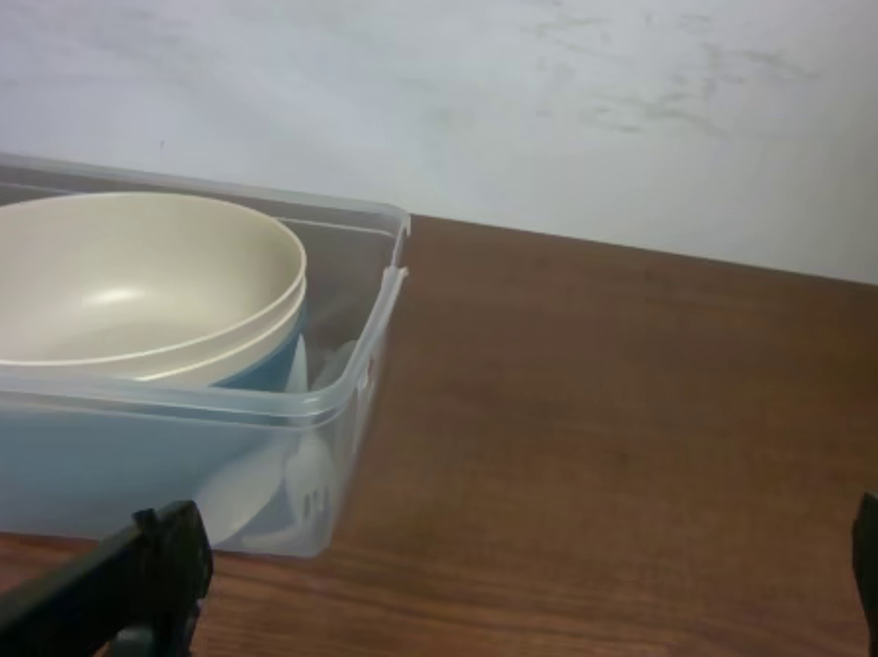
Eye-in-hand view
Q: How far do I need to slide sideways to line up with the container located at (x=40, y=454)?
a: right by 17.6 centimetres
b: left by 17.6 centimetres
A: b
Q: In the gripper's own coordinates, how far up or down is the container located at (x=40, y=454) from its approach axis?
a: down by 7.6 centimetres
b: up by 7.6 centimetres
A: a
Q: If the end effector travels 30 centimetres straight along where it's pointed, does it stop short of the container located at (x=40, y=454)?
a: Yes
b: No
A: b
